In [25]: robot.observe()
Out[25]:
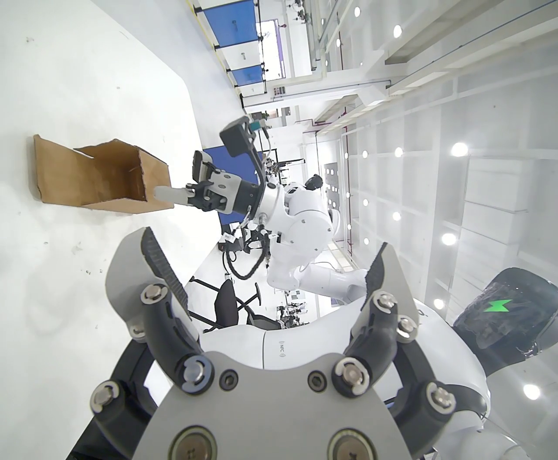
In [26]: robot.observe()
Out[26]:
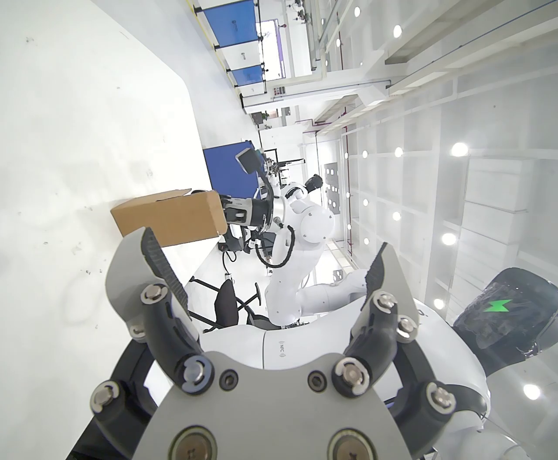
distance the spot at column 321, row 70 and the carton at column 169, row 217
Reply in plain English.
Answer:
~718 cm
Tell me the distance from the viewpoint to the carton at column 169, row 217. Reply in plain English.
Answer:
34 cm or so.
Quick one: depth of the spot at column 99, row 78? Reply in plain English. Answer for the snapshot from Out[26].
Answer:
Somewhere near 33 cm.
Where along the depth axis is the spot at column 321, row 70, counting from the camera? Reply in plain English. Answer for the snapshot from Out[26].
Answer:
563 cm, roughly.
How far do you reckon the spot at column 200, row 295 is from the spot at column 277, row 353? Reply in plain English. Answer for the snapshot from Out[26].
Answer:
Approximately 197 cm.
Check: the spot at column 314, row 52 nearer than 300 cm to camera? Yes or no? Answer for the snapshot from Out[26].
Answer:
no
